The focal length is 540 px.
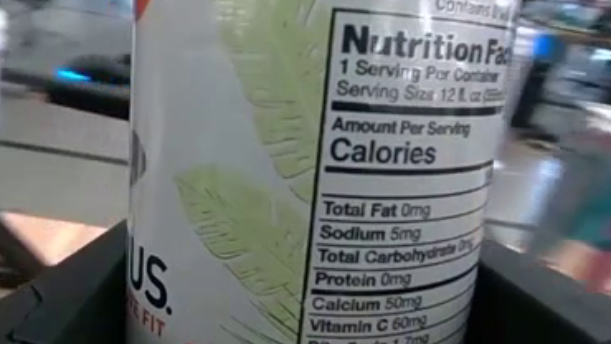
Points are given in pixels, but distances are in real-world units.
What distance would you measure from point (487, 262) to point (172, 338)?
49 mm

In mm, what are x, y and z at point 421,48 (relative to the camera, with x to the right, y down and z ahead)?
(14, -15, 65)

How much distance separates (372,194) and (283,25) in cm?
2.3

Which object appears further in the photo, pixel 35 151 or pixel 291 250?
pixel 35 151

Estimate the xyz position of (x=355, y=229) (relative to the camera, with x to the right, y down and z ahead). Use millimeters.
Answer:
(6, 7, 67)

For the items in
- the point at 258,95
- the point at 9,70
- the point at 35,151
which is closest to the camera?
the point at 258,95

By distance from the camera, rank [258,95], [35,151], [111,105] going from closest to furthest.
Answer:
[258,95]
[111,105]
[35,151]

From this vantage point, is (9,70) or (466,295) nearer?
(466,295)

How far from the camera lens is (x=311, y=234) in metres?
0.066

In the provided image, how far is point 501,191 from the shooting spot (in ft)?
10.817

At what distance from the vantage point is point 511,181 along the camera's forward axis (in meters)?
3.476

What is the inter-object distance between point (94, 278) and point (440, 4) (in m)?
0.058

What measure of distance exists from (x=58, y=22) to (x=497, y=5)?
4309 millimetres

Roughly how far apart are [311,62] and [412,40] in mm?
12

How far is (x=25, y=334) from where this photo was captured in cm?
5.8

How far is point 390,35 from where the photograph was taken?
0.207ft

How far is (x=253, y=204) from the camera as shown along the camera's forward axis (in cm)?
6.6

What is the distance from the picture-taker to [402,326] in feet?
0.238

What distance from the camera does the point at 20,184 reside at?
2151 millimetres

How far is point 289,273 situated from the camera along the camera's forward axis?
67 millimetres

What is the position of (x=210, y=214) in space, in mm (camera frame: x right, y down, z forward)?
(-12, 5, 67)

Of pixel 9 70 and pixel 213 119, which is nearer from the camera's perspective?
pixel 213 119
